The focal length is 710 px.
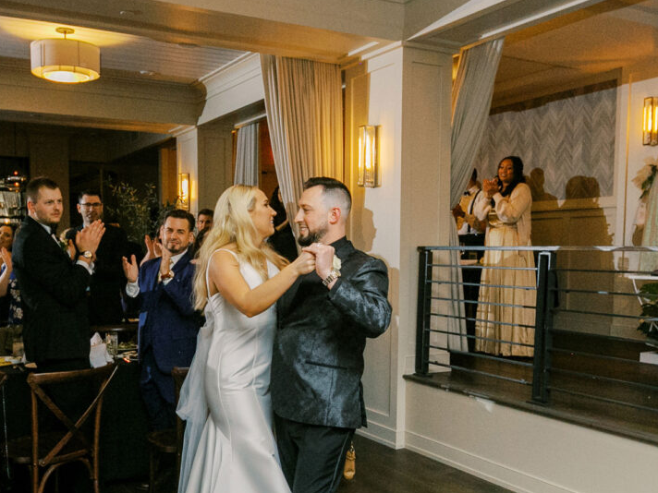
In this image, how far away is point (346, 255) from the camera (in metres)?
2.58

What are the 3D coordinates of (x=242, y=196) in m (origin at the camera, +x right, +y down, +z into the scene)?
(-0.32, -0.18, 2.63)

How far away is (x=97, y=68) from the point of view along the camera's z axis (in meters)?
6.21

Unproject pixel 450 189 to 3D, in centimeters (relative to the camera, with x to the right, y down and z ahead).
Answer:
(91, -42, 551)

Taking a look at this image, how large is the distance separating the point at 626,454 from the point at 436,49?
3.09m

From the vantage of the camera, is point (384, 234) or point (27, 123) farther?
point (27, 123)

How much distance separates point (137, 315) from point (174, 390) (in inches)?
122

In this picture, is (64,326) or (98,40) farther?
(98,40)

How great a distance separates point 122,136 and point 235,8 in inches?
321

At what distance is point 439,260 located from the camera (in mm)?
5180

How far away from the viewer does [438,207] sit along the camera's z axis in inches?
211

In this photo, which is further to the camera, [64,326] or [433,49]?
[433,49]

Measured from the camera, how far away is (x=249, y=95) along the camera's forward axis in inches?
289

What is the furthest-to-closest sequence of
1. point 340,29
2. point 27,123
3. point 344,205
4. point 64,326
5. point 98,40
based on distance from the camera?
1. point 27,123
2. point 98,40
3. point 340,29
4. point 64,326
5. point 344,205

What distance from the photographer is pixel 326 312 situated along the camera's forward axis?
8.25ft

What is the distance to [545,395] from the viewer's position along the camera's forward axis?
418 centimetres

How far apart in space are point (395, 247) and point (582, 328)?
4114 millimetres

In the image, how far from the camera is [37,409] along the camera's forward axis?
3.23 metres

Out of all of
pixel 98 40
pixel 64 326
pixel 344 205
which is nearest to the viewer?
pixel 344 205

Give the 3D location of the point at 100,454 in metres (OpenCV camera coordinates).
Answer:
(-1.25, 1.14, 3.72)

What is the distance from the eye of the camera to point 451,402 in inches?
184

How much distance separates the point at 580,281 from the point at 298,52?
4.94m

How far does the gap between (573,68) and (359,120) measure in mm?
3483
